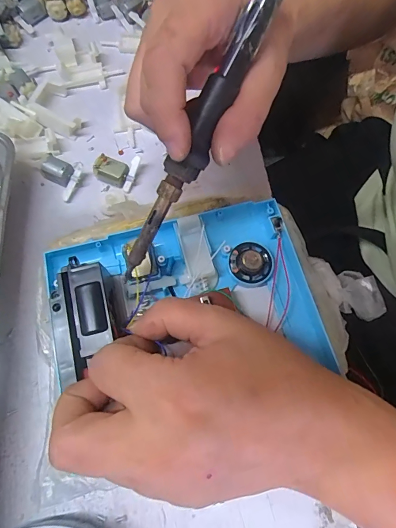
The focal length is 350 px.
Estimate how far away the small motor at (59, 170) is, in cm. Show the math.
Endpoints: (40, 164), (70, 179)
True span ≈ 2.7 cm
Apparent span = √((70 − 40)² + (179 − 164)²) = 34 px
Distance from the camera = focal length × true span ÷ apparent span = 350 × 2.7 ÷ 34 = 27.8 cm
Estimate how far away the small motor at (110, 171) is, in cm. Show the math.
Endpoints: (93, 164), (126, 179)
True span ≈ 3.0 cm
Apparent span = √((126 − 93)² + (179 − 164)²) = 36 px
Distance from the camera = focal length × true span ÷ apparent span = 350 × 3.0 ÷ 36 = 29.2 cm
